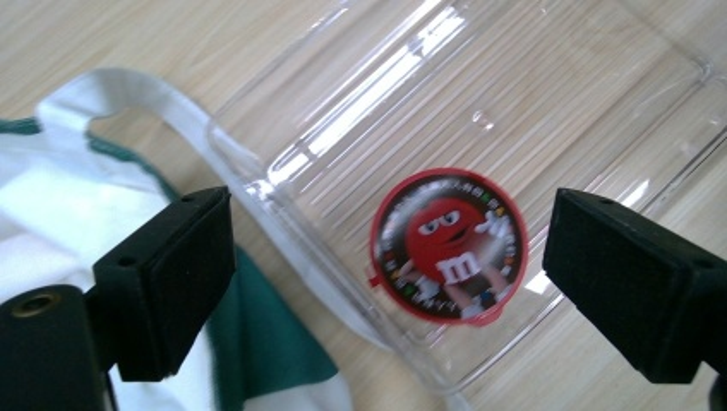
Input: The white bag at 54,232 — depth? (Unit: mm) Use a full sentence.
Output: From the viewpoint of this photo, the white bag at 54,232 is 205 millimeters away.
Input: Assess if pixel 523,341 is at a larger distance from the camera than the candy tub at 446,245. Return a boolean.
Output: true
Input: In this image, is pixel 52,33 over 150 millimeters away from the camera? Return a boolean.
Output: true
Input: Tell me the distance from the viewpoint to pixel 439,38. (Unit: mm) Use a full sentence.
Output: In this image, the depth of pixel 439,38 is roughly 250 millimeters.
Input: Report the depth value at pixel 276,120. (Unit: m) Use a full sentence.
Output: The range from the camera to pixel 276,120 is 0.250 meters.
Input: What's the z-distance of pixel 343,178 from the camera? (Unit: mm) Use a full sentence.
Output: From the viewpoint of this photo, pixel 343,178 is 241 millimeters away.
